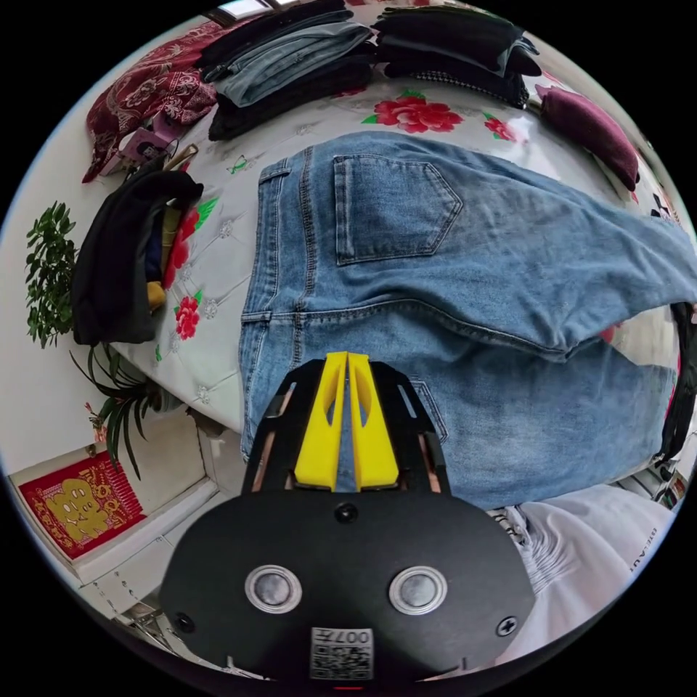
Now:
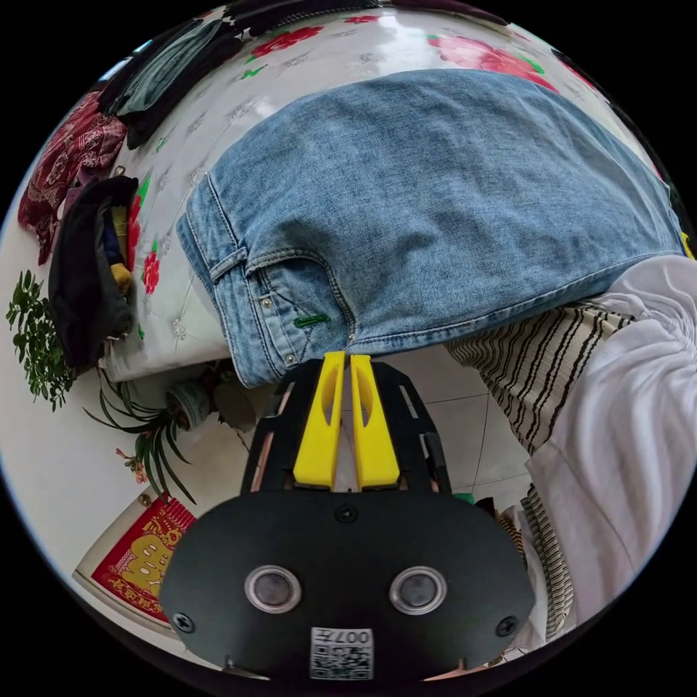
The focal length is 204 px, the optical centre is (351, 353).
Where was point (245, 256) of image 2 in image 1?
hidden
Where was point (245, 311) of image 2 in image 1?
hidden
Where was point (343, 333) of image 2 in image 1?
hidden
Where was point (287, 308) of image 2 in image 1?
hidden
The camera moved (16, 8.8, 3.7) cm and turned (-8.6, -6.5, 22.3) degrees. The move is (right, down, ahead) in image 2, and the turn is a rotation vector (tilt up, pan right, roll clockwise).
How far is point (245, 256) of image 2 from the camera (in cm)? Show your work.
Same point in image 1: hidden, so can't triangulate
Estimated depth ≈ 14.2 cm
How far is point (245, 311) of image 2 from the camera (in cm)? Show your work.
Same point in image 1: hidden, so can't triangulate
Estimated depth ≈ 15.9 cm
